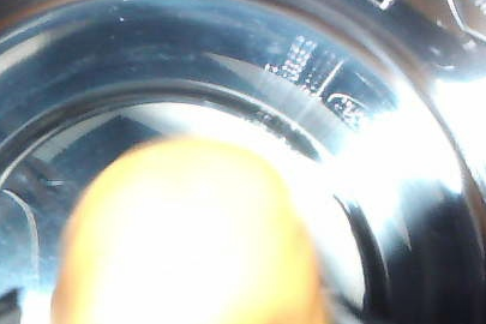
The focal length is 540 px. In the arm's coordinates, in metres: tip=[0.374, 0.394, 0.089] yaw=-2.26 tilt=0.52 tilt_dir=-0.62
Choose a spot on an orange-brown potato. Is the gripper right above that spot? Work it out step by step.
Orange-brown potato: at (186, 294)
Going straight down, the gripper lands at: (171, 300)
Offset right in the image ≈ 0.003 m
Offset up in the image ≈ 0.003 m
Image right, in the arm's axes = (cos(yaw), sin(yaw)) = (cos(-2.26), sin(-2.26)) = (-0.636, -0.772)
Image up, in the arm's axes = (-sin(yaw), cos(yaw)) = (0.772, -0.636)
Move = offset right · image right + offset up · image up = 0.003 · (-0.636, -0.772) + 0.003 · (0.772, -0.636) = (0.000, -0.004) m
Goal = tip + move = (0.374, 0.394) + (0.000, -0.004) = (0.374, 0.390) m
Length of the move = √(0.000² + (-0.004)²) = 0.004 m
Lined up (within 0.02 m)? 0.004 < 0.02, so yes
